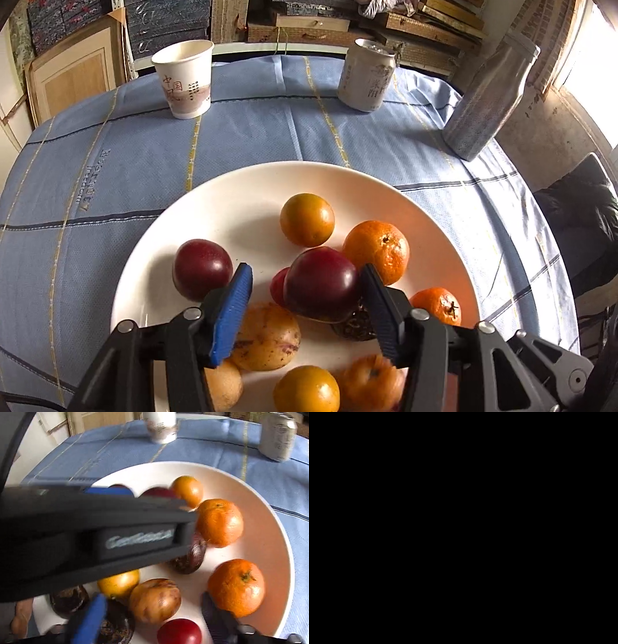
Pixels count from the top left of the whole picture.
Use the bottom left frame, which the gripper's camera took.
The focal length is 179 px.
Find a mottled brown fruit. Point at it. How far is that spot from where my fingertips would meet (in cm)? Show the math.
Where the fingertips would meet: at (155, 598), depth ≈ 12.9 cm
Mottled brown fruit: at (155, 600), depth ≈ 11.5 cm
Ahead = object depth - fingertip depth = 11.5 - 12.9 = -1.4 cm
Right of the fingertips ≈ 0.0 cm
Down from the fingertips ≈ -0.3 cm
Total distance = √(ahead² + right² + down²) = √((-1.4)² + 0.0² + (-0.3)²) = 1.4 cm
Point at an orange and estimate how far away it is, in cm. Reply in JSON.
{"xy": [235, 587], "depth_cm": 10.9}
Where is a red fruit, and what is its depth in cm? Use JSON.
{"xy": [179, 637], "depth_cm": 10.7}
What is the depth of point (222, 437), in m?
0.296
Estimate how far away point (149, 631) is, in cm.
13.9
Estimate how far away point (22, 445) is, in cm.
85.0
